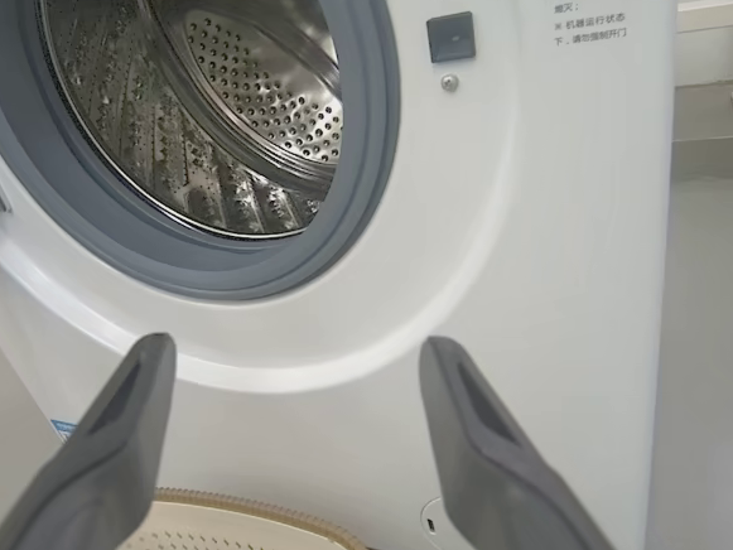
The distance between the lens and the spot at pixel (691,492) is sixty-two centimetres.
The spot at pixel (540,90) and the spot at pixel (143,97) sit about fifty-eight centimetres from each other.
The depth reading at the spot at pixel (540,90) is thirty-one centimetres.
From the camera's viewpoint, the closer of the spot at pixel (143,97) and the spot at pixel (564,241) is the spot at pixel (564,241).
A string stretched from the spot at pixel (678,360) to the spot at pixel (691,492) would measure nineteen centimetres.
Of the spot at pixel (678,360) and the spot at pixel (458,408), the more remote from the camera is the spot at pixel (678,360).
